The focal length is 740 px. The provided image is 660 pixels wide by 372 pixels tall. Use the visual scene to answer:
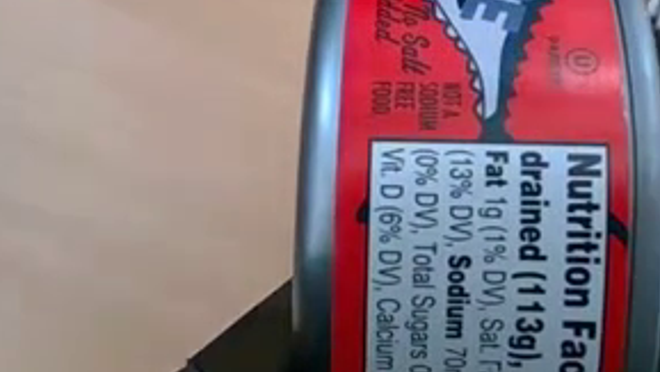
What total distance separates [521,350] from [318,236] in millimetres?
23

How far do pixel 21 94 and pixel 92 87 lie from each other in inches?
1.17

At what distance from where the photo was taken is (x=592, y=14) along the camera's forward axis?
0.249 feet

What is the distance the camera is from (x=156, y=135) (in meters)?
0.341

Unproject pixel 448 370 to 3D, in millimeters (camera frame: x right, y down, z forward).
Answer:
(12, 18, 73)

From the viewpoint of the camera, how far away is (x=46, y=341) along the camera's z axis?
0.975 feet

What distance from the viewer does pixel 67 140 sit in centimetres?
32.5

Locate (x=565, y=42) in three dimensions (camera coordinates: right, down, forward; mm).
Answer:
(24, -15, 75)

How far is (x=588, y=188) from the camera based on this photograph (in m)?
0.070

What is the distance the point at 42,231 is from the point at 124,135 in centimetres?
5.6

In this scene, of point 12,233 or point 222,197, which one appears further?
point 222,197

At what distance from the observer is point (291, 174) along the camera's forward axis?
0.362m

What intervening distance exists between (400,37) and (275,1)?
0.325m

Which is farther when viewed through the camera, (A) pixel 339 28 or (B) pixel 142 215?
(B) pixel 142 215

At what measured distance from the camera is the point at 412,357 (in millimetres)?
74

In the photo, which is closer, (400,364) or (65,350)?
(400,364)

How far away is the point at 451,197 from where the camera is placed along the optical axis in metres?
0.072

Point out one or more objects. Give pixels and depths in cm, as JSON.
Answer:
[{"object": "red-labelled tin", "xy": [483, 199], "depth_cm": 7.2}]
